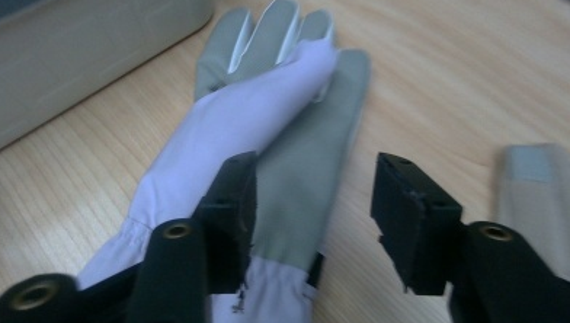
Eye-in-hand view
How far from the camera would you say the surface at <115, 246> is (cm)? 13.7 cm
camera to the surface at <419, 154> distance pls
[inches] 8.0 in
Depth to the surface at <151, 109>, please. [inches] 8.5 in
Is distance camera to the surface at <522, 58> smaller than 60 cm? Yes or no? Yes
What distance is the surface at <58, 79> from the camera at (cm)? 19.1 cm
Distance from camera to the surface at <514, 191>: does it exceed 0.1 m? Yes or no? Yes
